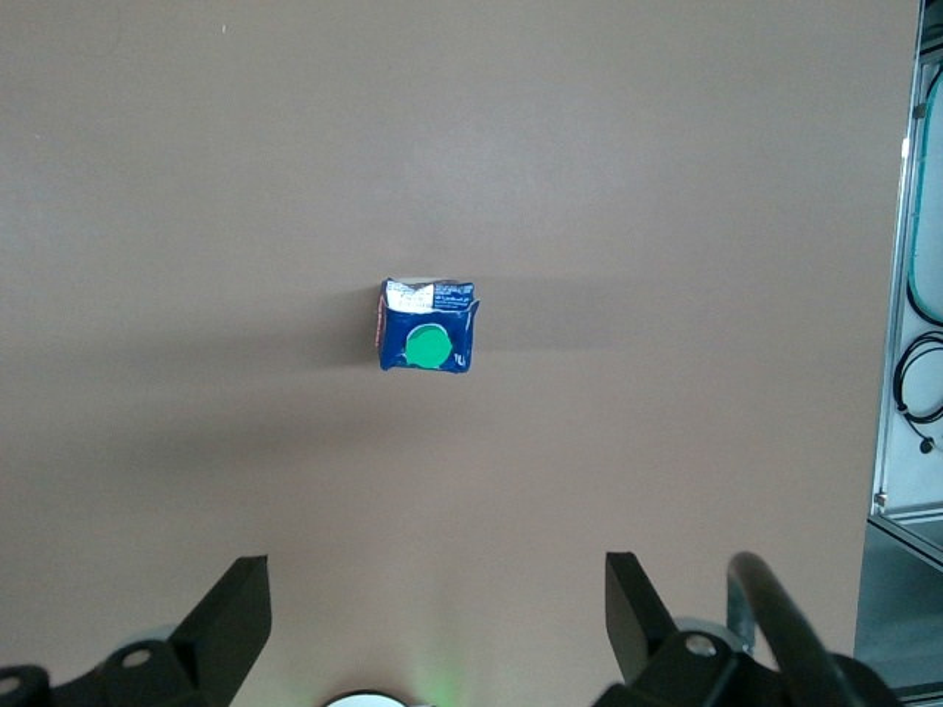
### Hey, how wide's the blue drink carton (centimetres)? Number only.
7.0

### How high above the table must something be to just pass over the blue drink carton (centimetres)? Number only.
20.2

